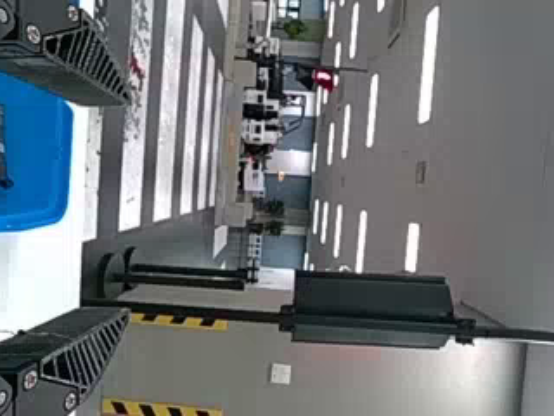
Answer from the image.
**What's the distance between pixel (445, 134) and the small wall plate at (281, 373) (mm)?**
About 2737 mm, straight-line.

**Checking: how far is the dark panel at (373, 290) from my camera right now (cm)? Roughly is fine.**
Roughly 171 cm from the viewpoint.

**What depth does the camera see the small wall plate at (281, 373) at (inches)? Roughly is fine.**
It's roughly 90 in from the lens.

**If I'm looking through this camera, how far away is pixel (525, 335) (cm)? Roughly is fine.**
Approximately 162 cm.

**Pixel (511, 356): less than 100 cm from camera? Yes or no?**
no

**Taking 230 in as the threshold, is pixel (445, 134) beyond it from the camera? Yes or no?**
no

